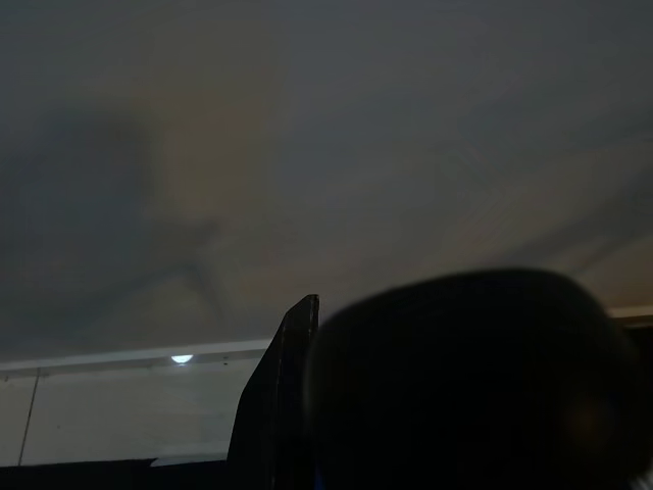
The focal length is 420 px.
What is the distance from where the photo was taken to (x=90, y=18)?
17.2 cm

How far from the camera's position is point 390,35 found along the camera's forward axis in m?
0.19

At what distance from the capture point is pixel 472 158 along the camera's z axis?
0.875 ft

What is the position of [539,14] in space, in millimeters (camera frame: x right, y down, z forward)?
(93, -102, 184)

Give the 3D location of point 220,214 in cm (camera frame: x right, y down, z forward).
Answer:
(-7.9, -2.1, 30.2)

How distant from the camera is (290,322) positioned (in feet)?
0.30

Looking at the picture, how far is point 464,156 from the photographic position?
265 mm

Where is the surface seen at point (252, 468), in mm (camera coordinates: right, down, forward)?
(-13, 36, 67)

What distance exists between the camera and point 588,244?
376 millimetres

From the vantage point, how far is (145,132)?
9.04 inches

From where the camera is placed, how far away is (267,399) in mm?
76

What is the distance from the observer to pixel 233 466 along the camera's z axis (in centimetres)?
6.7
